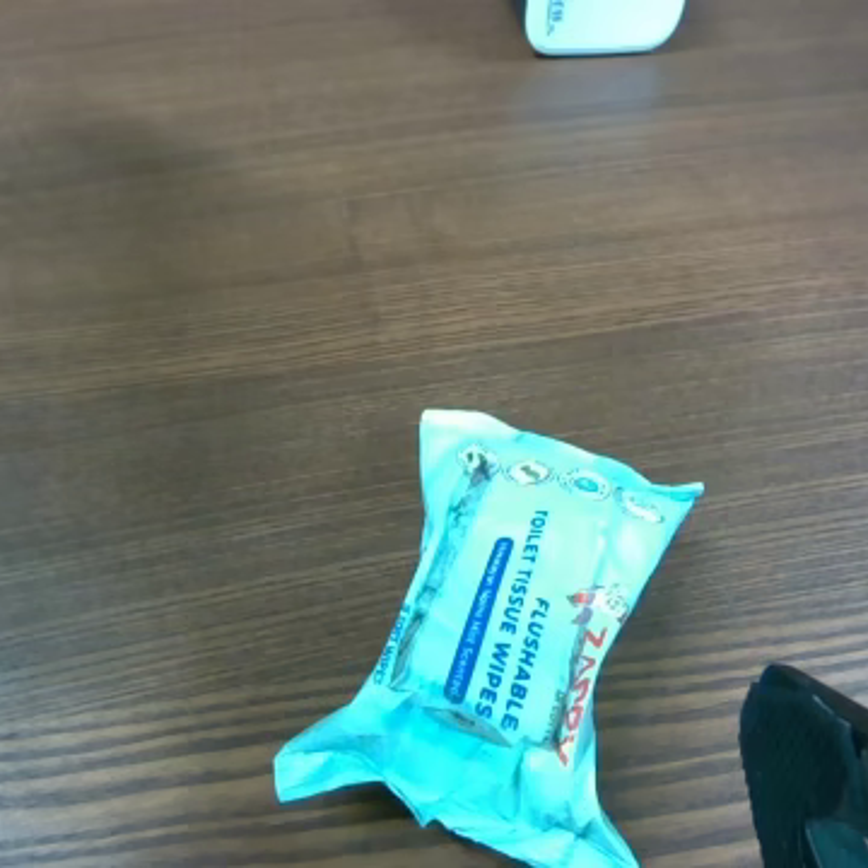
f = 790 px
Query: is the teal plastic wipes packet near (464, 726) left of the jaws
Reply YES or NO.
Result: NO
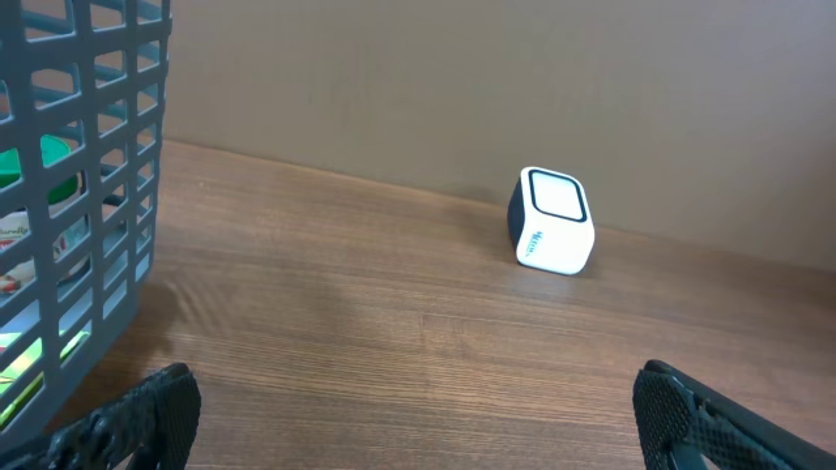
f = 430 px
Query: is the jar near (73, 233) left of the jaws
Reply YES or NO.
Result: YES
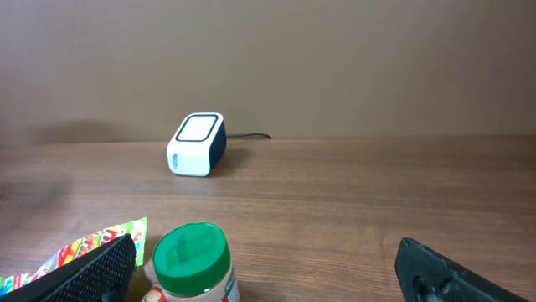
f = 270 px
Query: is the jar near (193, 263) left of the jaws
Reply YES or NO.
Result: YES
